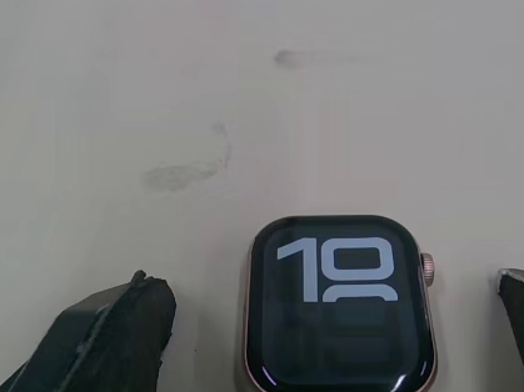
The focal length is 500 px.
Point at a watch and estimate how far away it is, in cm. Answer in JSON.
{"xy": [337, 311], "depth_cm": 9.4}
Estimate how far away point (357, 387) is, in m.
0.09
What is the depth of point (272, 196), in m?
0.12
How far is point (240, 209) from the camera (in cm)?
11.5
